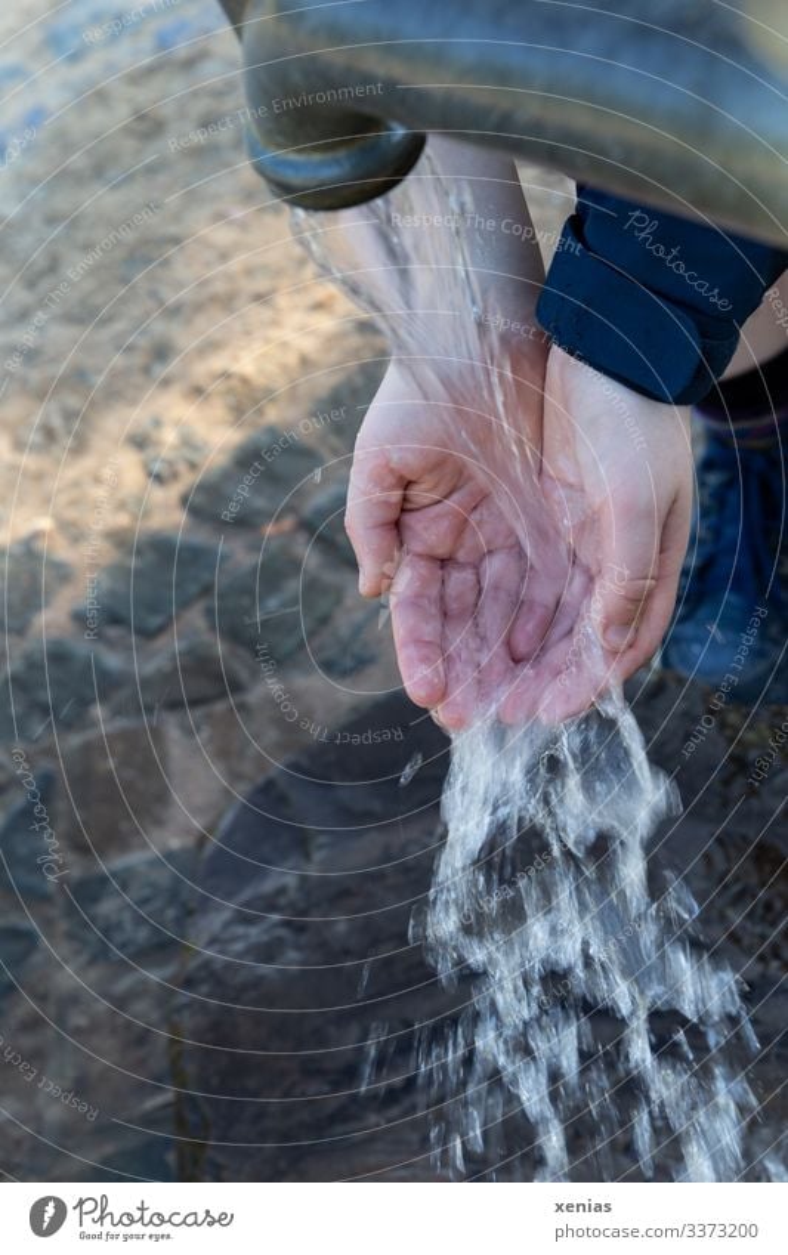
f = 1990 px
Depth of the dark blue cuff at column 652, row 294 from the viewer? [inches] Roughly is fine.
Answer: Roughly 35 in.
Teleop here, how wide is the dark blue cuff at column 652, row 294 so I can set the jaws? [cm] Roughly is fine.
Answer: Roughly 9 cm.
